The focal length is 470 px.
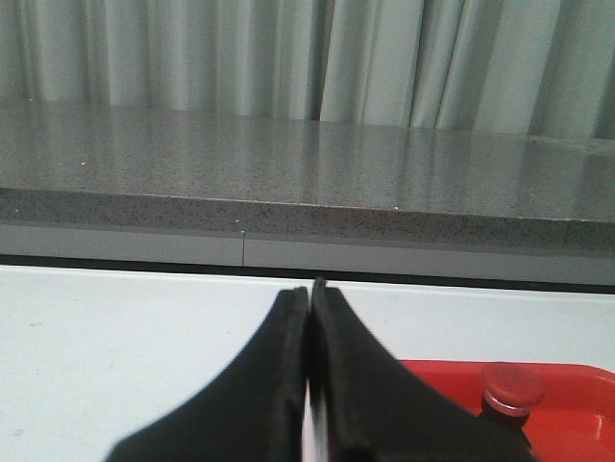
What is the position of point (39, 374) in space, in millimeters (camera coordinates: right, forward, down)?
(-222, 393, 137)

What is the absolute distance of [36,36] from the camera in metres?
1.002

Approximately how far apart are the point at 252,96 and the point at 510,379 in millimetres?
867

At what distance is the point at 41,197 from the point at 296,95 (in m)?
0.626

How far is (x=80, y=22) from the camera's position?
1.029m

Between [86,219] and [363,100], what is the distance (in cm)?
69.0

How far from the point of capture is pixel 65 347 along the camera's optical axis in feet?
1.405

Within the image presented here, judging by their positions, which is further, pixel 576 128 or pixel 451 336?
pixel 576 128

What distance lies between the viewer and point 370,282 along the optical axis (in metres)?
0.592

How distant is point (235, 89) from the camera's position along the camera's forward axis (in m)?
1.046

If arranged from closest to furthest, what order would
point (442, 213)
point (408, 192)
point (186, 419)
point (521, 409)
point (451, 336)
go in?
point (186, 419) < point (521, 409) < point (451, 336) < point (442, 213) < point (408, 192)

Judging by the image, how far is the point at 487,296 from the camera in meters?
0.567

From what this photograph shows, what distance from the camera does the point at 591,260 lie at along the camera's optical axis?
0.588 m

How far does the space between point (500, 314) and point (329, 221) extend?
21.7 centimetres

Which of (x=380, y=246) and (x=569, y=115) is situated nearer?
(x=380, y=246)

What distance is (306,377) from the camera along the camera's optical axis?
9.4cm

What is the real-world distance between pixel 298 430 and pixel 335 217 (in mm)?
478

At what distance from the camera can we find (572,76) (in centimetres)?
103.9

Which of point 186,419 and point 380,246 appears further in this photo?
point 380,246

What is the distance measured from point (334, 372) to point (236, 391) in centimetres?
1.7

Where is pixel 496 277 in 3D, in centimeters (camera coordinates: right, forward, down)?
(23.7, 59.7, 8.6)

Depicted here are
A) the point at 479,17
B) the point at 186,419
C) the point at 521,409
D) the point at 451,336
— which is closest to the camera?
the point at 186,419

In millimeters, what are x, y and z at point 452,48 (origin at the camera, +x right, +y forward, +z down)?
(314, 1034, -351)
